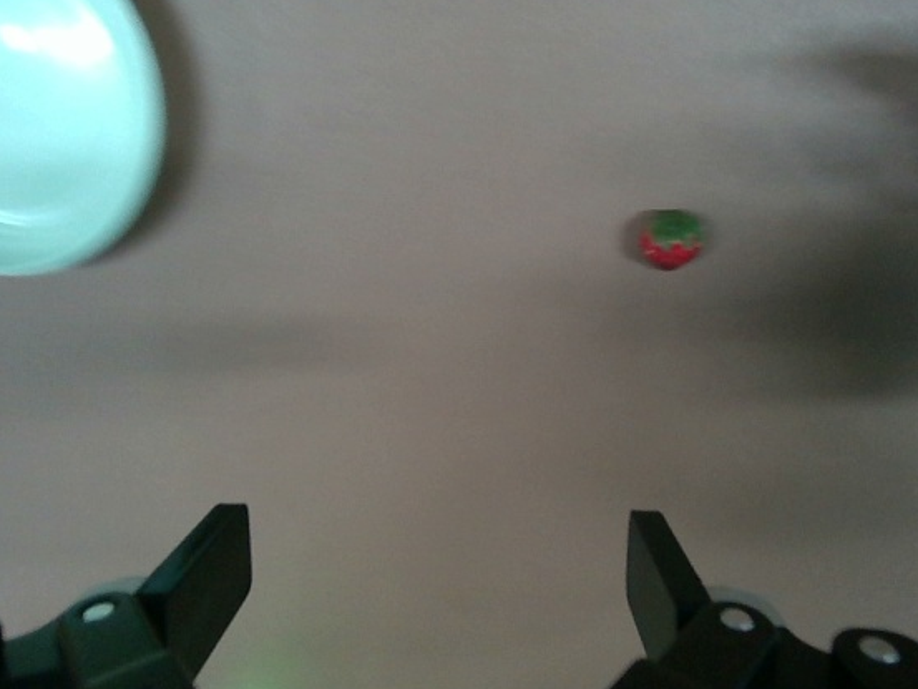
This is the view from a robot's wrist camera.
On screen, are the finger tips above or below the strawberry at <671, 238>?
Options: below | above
below
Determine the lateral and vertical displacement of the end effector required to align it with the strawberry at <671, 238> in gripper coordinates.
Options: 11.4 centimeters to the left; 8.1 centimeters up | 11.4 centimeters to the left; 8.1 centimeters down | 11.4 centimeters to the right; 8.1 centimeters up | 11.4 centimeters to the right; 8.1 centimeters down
11.4 centimeters to the right; 8.1 centimeters up
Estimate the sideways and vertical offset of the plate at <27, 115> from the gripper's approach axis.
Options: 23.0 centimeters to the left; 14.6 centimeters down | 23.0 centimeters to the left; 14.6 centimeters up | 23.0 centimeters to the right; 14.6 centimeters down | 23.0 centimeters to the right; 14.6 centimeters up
23.0 centimeters to the left; 14.6 centimeters up
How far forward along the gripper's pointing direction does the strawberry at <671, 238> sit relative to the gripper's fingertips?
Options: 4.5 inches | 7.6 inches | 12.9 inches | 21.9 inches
7.6 inches
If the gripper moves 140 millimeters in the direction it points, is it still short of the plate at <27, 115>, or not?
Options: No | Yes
Yes
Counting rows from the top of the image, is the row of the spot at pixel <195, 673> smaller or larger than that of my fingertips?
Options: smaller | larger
larger
